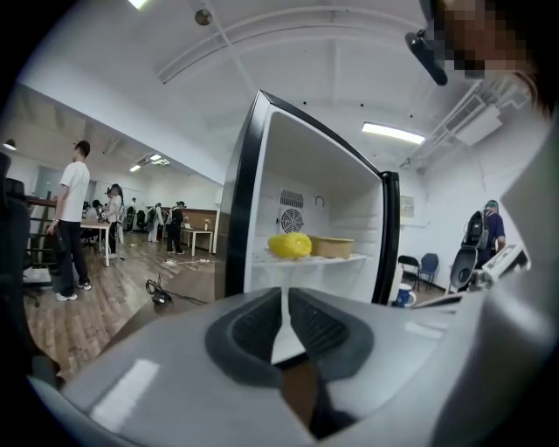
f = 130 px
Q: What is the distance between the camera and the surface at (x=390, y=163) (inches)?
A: 120.4 in or so.
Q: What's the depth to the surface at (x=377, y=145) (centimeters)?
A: It's about 261.5 cm away.
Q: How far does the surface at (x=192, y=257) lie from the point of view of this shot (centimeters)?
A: 304.1 cm or so.
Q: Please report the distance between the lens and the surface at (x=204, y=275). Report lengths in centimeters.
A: 60.2 cm from the camera.
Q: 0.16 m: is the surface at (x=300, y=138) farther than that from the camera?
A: yes
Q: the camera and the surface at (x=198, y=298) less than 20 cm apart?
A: no
